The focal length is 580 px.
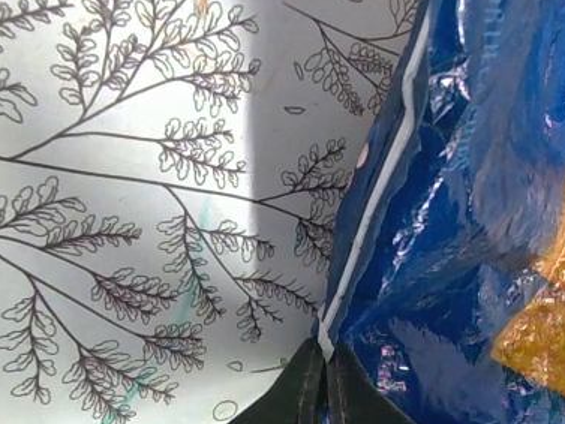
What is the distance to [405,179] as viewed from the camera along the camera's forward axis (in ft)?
0.424

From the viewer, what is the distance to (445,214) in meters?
0.136

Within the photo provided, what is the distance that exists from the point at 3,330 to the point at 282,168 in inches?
2.47

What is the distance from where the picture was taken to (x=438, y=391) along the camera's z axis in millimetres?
152

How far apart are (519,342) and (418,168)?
3.06 inches

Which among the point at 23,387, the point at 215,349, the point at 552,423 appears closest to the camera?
the point at 23,387

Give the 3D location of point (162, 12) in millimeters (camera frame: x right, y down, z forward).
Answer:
(-21, -35, 109)

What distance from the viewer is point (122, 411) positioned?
0.123 meters

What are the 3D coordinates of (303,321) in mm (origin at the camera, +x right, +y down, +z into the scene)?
(5, 27, 143)

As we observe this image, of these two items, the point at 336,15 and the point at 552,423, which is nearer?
the point at 336,15

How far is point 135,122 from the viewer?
11.1cm

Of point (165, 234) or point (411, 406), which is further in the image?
point (411, 406)

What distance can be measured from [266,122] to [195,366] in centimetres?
5.6

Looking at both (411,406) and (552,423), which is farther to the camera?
(552,423)

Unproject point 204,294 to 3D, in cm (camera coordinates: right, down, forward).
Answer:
(-1.7, 1.8, 12.7)

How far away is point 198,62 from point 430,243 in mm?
66

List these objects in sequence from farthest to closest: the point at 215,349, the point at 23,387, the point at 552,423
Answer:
the point at 552,423 > the point at 215,349 > the point at 23,387

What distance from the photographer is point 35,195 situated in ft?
0.345

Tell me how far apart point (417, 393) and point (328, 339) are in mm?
34

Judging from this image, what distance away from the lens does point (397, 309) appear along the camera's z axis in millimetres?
144

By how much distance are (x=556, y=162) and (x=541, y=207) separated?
0.014 meters

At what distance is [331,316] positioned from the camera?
133 millimetres

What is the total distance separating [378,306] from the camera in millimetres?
138
